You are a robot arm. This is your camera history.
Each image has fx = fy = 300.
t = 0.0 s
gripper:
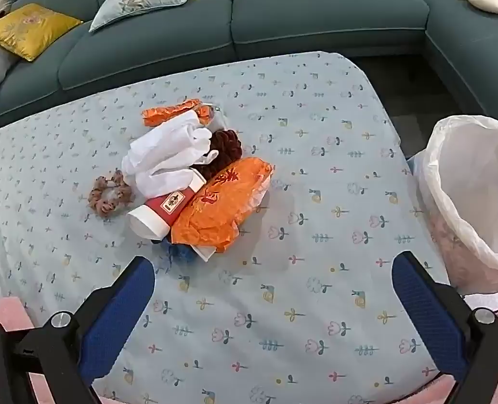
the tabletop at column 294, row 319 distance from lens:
11.3 inches
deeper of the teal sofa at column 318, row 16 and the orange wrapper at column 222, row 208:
the teal sofa
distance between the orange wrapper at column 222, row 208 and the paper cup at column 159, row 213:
2.9 inches
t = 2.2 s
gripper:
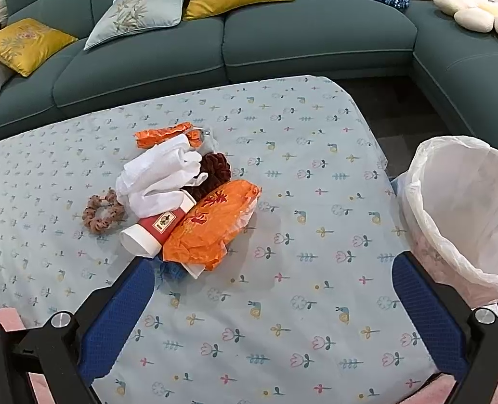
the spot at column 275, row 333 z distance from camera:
11.8 inches
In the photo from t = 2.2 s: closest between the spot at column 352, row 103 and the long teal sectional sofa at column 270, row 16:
the spot at column 352, row 103
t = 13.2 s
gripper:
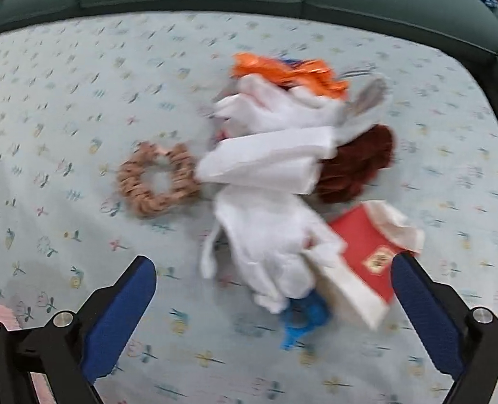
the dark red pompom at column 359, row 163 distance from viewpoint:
9.0 inches
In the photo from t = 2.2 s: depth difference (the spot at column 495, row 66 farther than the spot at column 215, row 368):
11.0 inches
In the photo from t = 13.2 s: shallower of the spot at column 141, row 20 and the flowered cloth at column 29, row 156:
the flowered cloth at column 29, row 156
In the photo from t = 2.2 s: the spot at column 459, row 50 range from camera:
25.3 inches
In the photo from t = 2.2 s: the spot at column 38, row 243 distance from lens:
16.1 inches
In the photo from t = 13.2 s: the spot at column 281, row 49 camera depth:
13.7 inches
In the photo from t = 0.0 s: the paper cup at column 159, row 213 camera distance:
12.3 inches
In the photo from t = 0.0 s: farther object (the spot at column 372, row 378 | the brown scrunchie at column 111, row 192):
the brown scrunchie at column 111, row 192
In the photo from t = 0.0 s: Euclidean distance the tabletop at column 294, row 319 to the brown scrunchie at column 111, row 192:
12.6 inches
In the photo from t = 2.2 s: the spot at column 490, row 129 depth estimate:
20.9 inches
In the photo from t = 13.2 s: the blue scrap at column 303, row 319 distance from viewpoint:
8.3 inches
